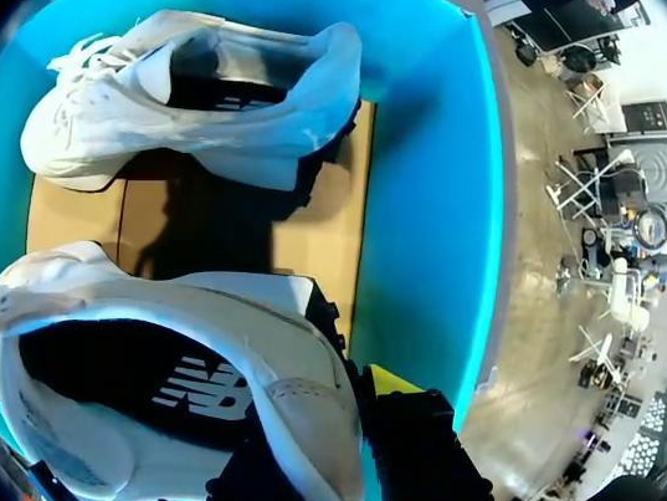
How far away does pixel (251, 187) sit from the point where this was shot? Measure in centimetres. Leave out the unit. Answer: 19.7
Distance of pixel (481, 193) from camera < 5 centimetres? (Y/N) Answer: N
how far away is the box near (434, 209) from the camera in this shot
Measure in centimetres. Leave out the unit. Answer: 13.7
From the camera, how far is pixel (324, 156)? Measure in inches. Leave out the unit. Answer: 8.4
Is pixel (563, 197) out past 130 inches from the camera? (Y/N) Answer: N
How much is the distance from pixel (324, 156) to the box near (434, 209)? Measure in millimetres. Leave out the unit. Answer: 114
